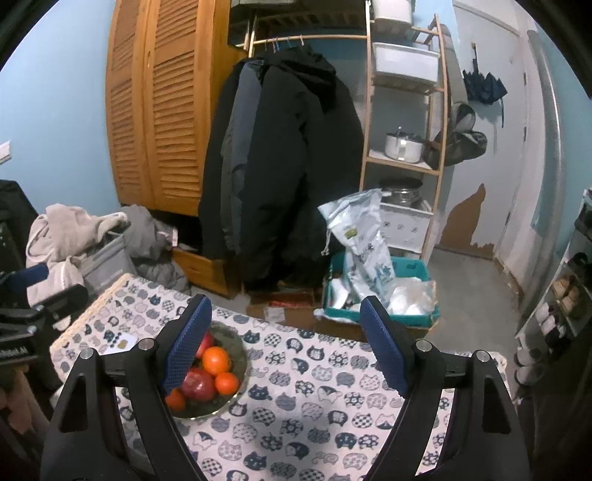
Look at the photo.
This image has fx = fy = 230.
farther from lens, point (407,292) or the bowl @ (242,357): point (407,292)
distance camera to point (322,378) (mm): 393
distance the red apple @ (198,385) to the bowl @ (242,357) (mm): 122
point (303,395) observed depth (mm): 359
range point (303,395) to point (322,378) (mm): 54
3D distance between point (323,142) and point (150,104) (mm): 733
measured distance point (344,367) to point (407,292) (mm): 311
